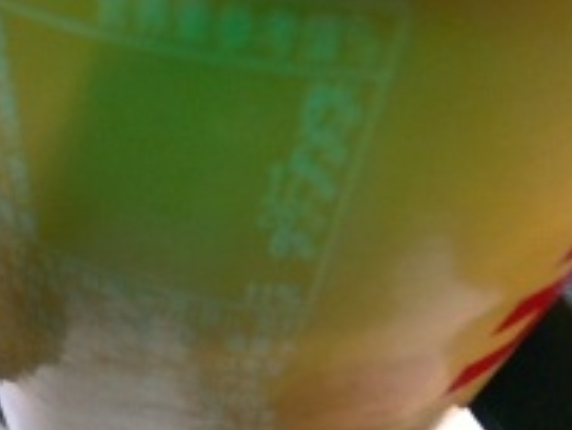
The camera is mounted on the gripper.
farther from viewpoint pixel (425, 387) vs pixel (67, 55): pixel (425, 387)
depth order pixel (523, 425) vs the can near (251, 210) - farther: pixel (523, 425)
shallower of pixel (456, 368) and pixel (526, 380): pixel (456, 368)
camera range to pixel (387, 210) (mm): 46
